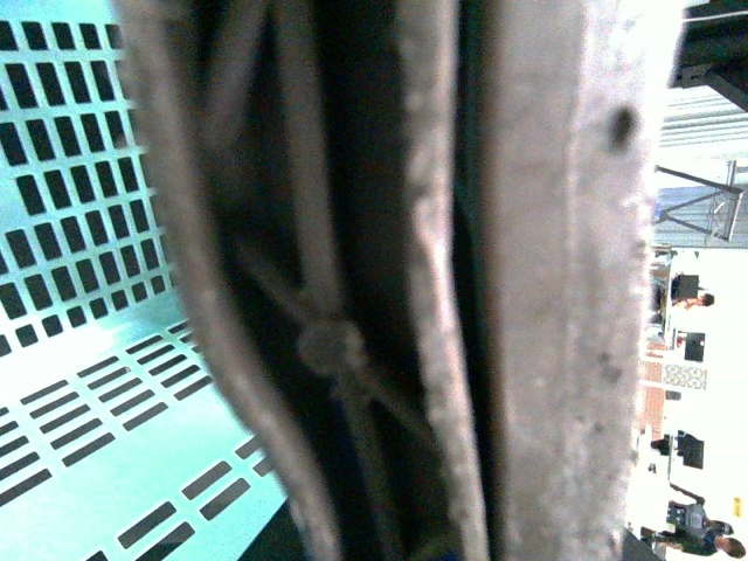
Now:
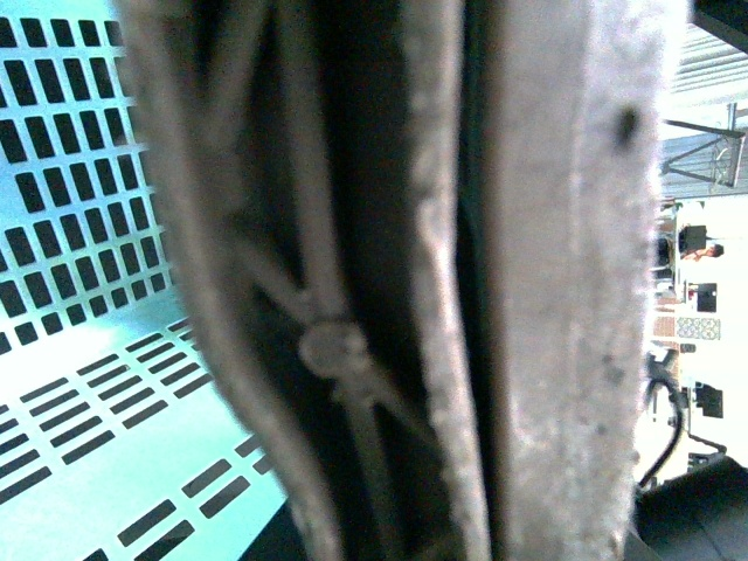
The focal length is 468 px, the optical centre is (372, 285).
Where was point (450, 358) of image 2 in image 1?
moved
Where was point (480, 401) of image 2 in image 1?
on the gripper
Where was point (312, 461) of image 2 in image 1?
on the gripper
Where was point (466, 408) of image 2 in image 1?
moved
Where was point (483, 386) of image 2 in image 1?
on the gripper
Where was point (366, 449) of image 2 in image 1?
on the gripper
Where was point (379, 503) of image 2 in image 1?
on the gripper
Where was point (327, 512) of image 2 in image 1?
on the gripper
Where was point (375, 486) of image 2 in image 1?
on the gripper
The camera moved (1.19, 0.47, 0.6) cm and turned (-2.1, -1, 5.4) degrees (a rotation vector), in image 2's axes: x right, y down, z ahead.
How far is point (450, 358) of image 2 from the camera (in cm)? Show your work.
Match in image 1: it moved, so can't triangulate
Depth ≈ 5.2 cm
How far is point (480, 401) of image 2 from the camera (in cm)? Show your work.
Match in image 1: it moves with the camera, so can't triangulate
Depth ≈ 5.6 cm
